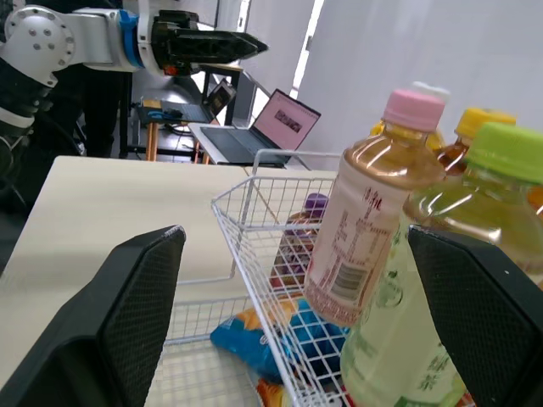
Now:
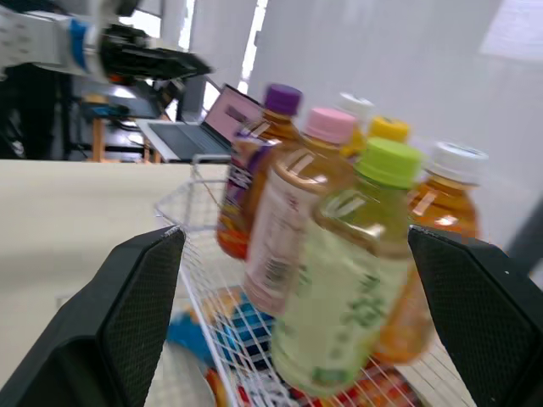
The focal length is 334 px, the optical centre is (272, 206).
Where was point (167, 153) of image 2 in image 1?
[217, 155]
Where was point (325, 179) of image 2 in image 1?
[414, 173]
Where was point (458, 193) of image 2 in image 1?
out of view
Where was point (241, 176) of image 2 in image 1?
moved
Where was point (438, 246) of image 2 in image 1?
on the gripper
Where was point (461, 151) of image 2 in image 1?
out of view
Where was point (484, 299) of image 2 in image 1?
on the gripper
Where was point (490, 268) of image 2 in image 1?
on the gripper
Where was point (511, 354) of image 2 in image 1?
on the gripper
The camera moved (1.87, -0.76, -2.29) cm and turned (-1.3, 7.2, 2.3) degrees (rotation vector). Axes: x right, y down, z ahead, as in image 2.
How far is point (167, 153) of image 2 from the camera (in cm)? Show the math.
Same point in image 1: (217, 155)
Lens distortion: small
Corrected for the turn = (217, 155) rotated by (1.3, -7.2, -2.3) degrees = (170, 149)
Parallax in y = 149 - 153 = -4 px, too small to triangulate
Depth ≈ 109.3 cm
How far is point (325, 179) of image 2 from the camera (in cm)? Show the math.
Same point in image 1: (414, 173)
Lens distortion: small
Corrected for the turn = (414, 173) rotated by (1.3, -7.2, -2.3) degrees = (366, 162)
Parallax in x = 366 - 325 = 41 px
Pixels from centre = 366 - 272 = 94 px
Depth = (focal length × move right - pixels from centre × move ahead) / parallax = (334 × 1.87 - 94 × (-2.29)) / 41 = (624.58 - (-215.26)) / 41 = 839.84 / 41 = 20.5 cm
